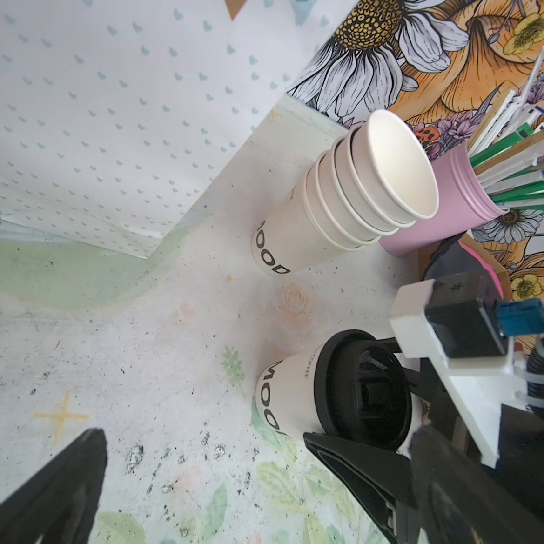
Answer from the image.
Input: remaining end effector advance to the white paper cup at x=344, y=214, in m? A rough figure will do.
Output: 0.19 metres.
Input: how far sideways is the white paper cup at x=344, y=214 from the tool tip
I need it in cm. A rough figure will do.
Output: Right: 7 centimetres.
